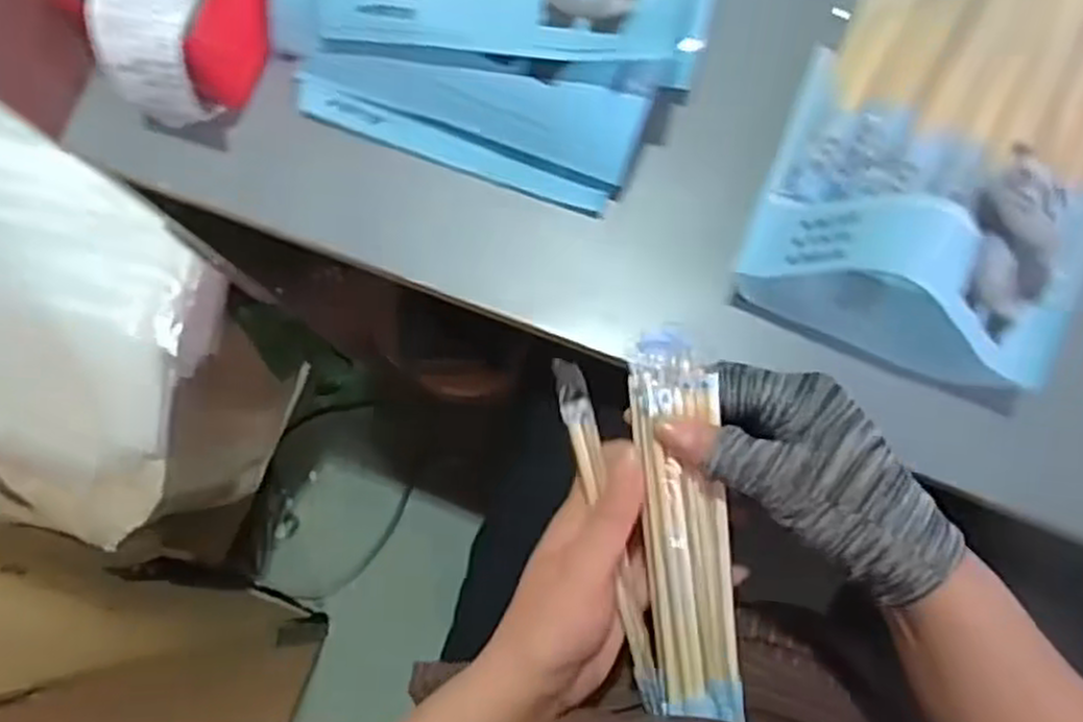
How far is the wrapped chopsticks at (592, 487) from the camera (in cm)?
39.2
